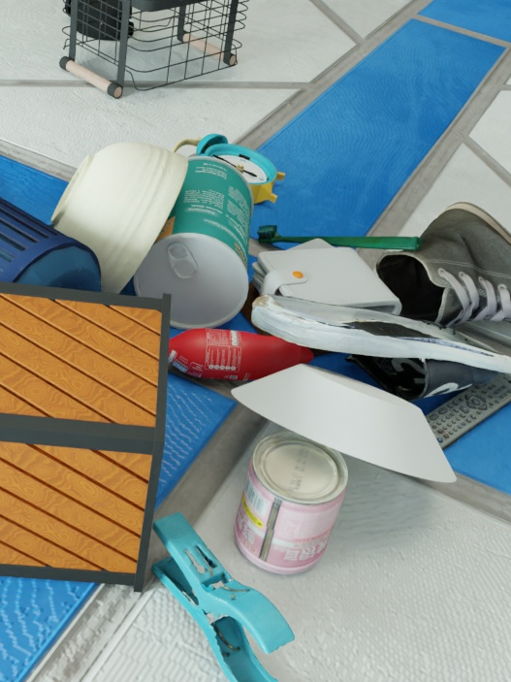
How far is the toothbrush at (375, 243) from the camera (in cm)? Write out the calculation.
Edge pixels: (257, 234), (420, 240)
True size parallel to the image plane ≈ 15.9 cm
Apparent size = √((420 − 257)² + (240 − 234)²) = 163 px
Focal length ≈ 890 px
Distance = focal length × true size / apparent size = 890 × 15.9 / 163 = 86.8 cm
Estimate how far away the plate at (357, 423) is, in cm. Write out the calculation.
Edge pixels: (230, 391), (455, 474)
True size parallel to the image plane ≈ 17.5 cm
Apparent size = √((455 − 230)² + (474 − 391)²) = 240 px
Distance = focal length × true size / apparent size = 890 × 17.5 / 240 = 64.9 cm
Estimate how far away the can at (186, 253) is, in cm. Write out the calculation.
Edge pixels: (241, 176), (170, 325)
True size parallel to the image plane ≈ 15.2 cm
Apparent size = √((241 − 170)² + (325 − 176)²) = 165 px
Distance = focal length × true size / apparent size = 890 × 15.2 / 165 = 82.0 cm
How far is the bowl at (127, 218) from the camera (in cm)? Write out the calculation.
Edge pixels: (184, 155), (102, 291)
True size parallel to the image plane ≈ 13.8 cm
Apparent size = √((184 − 102)² + (291 − 155)²) = 159 px
Distance = focal length × true size / apparent size = 890 × 13.8 / 159 = 77.2 cm
